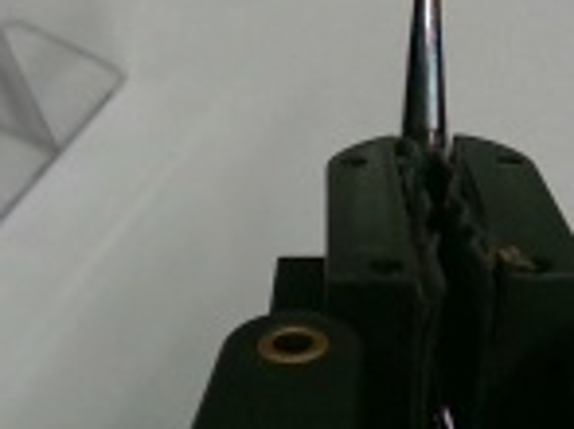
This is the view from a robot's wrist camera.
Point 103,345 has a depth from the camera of 259 millimeters.
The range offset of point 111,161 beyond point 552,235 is 208 millimeters.
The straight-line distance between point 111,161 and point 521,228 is 223 millimeters.
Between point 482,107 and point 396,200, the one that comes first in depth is point 396,200.
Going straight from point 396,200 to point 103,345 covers 182 millimeters.
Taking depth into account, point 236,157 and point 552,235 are 213 millimeters apart.
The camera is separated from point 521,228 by 85 millimeters.
